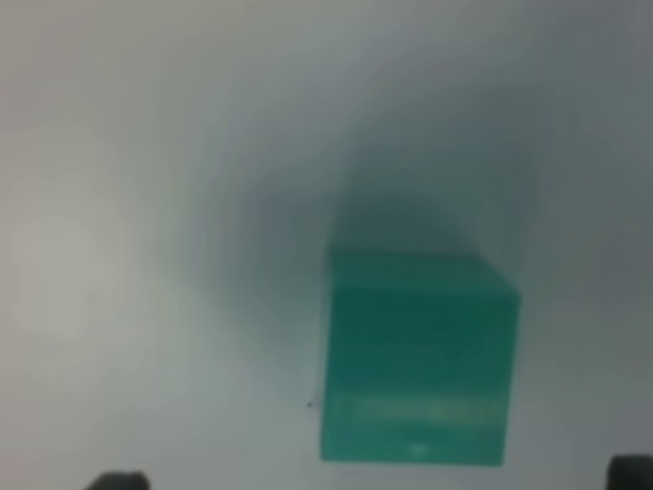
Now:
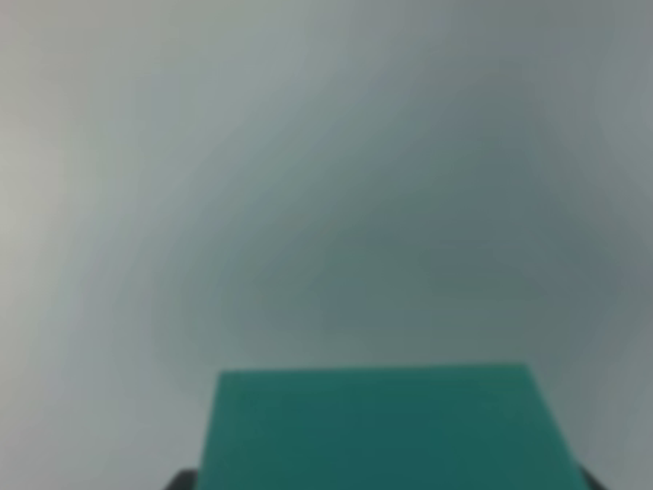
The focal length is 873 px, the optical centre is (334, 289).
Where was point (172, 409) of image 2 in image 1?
[254, 462]
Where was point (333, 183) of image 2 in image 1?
[317, 183]
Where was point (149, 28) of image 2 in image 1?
[73, 111]
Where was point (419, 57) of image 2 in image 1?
[350, 17]
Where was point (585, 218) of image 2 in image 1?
[608, 104]
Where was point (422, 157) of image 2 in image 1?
[398, 117]
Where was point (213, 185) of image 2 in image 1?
[199, 234]
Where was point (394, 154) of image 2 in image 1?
[368, 127]
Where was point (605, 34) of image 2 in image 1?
out of view
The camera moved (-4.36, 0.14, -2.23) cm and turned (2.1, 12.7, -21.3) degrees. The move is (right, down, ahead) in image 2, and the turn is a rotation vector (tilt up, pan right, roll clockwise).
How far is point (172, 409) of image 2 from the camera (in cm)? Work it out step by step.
In image 1: (254, 462)
Lens distortion: small
Without the rotation = (254, 462) rotated by (-2.1, -12.7, 21.3) degrees = (-14, 425)
Disparity in x = -14 - 172 = -186 px
Pixels from centre = -14 - 334 = -348 px
Depth = (focal length * move right - pixels from centre * move ahead) / disparity = (873 * (-4.36) - (-348) * (-2.23)) / (-186) = (-3806.28 - 776.04) / (-186) = -4582.32 / (-186) = 24.6 cm
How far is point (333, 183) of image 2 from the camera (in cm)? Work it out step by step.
In image 1: (317, 183)
Lens distortion: small
Without the rotation = (317, 183) rotated by (-2.1, -12.7, 21.3) degrees = (160, 177)
Disparity in x = 160 - 333 = -173 px
Pixels from centre = 160 - 334 = -174 px
Depth = (focal length * move right - pixels from centre * move ahead) / disparity = (873 * (-4.36) - (-174) * (-2.23)) / (-173) = (-3806.28 - 388.02) / (-173) = -4194.3 / (-173) = 24.2 cm
